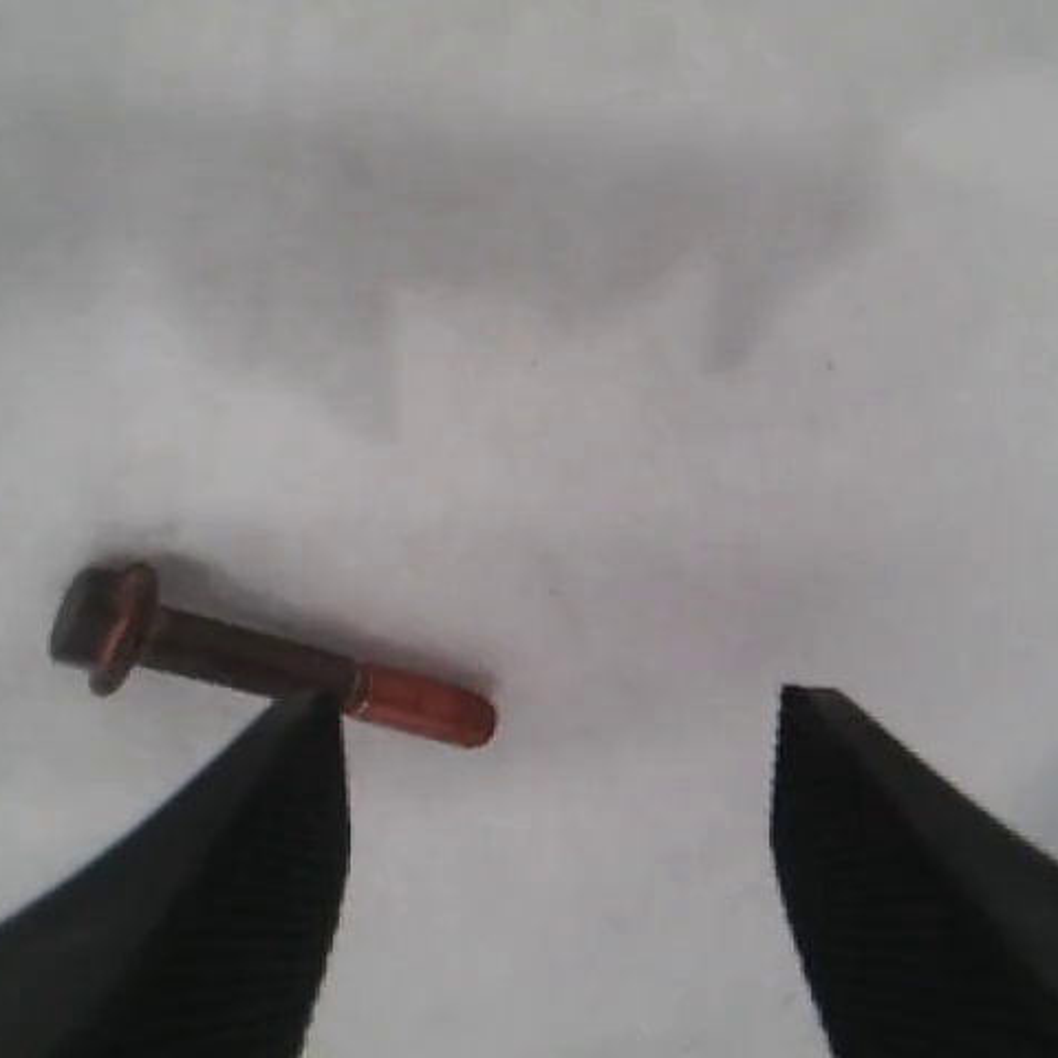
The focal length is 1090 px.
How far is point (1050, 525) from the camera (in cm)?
21.3
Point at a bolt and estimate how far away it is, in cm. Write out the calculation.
Location: (263, 657)
Edges: (55, 616), (437, 674)
Apparent size = sqrt((437 - 55)^2 + (674 - 616)^2) = 386 px
Physical size: about 6.2 cm
Distance = focal length * physical size / apparent size = 1090 * 6.2 / 386 = 17.5 cm
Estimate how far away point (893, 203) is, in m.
0.18
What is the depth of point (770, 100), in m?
0.16
